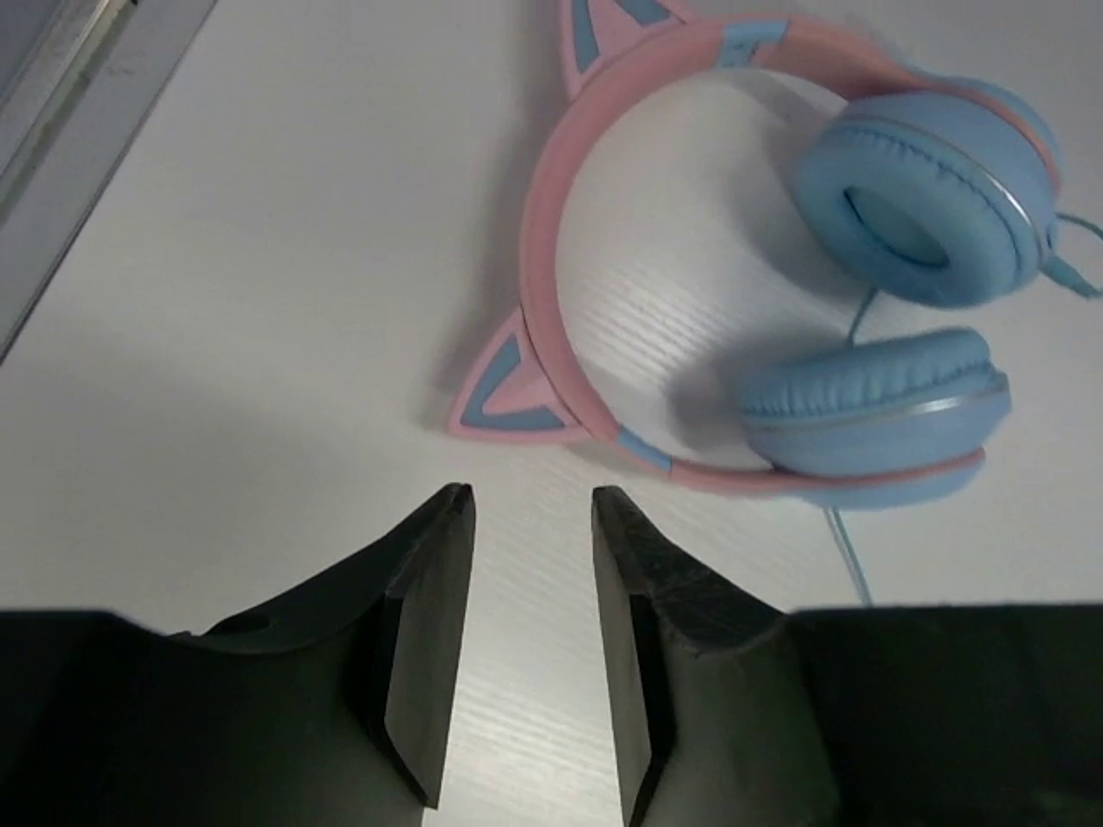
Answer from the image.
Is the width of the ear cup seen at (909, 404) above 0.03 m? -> yes
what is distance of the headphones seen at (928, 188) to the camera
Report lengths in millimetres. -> 208 mm
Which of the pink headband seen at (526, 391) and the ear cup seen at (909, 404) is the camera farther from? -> the pink headband
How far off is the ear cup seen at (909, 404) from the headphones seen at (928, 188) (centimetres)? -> 6.8 cm
